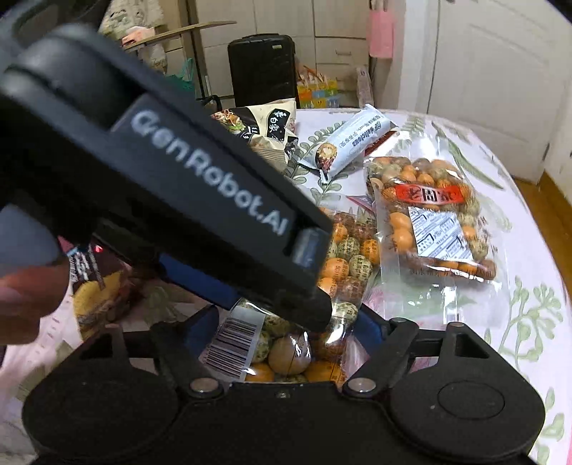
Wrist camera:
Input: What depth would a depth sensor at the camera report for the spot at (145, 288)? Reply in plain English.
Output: Approximately 171 mm.
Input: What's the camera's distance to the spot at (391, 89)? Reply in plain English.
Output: Around 1039 mm.
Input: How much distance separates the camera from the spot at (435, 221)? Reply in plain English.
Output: It's roughly 160 mm from the lens.
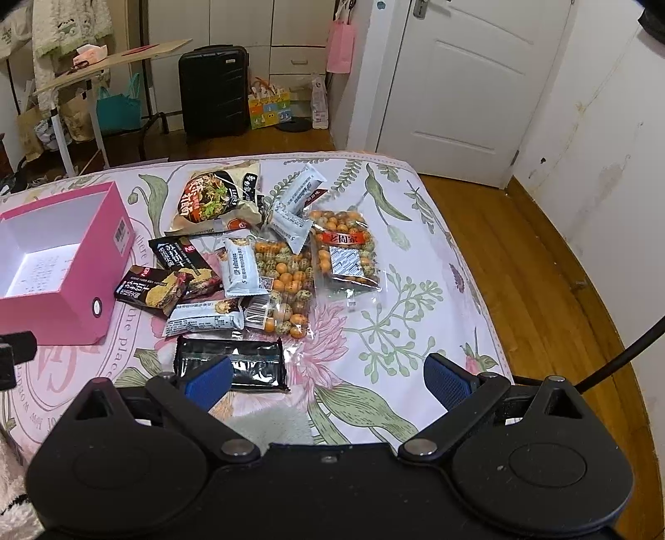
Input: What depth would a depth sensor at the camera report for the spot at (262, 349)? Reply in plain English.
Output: Approximately 323 mm.
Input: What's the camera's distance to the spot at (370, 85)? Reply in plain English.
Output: Around 1105 mm.
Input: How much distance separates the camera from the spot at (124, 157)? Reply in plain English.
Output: It's roughly 1244 mm from the lens.
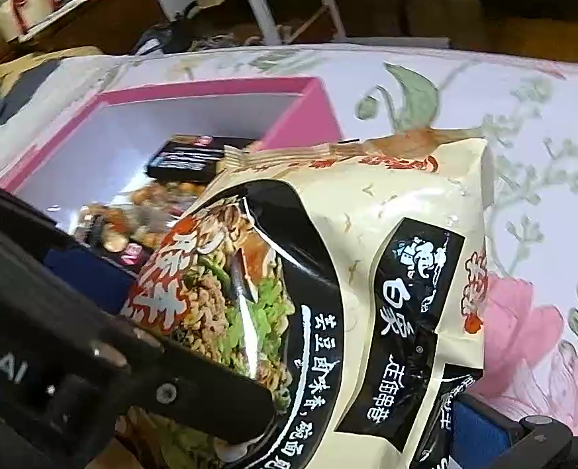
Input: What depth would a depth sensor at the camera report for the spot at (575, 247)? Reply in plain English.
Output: Approximately 290 mm.
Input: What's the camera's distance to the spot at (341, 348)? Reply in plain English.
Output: Around 131 mm.
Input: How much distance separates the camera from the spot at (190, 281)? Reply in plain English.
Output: It's roughly 163 mm from the lens.
